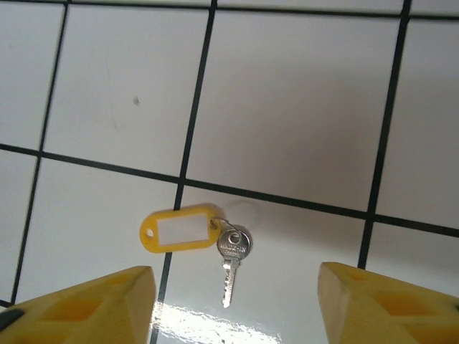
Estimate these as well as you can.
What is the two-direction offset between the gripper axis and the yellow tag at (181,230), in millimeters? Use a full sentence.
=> It's 29 millimeters to the left and 25 millimeters down in the gripper's frame.
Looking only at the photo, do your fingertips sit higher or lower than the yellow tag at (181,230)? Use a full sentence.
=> In the photo, the fingertips appear lower than the yellow tag at (181,230).
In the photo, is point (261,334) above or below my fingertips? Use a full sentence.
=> Point (261,334) appears below the fingertips in the photo.
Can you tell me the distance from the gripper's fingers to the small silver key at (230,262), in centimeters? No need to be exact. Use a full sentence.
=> The Euclidean distance from the gripper fingertips to the small silver key at (230,262) is 6 centimeters.
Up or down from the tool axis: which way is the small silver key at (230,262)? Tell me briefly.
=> Go down.
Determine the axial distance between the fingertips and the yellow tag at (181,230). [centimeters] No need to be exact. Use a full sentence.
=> In the pointing direction, the distance still to close between the jaws and the yellow tag at (181,230) is 6 centimeters.
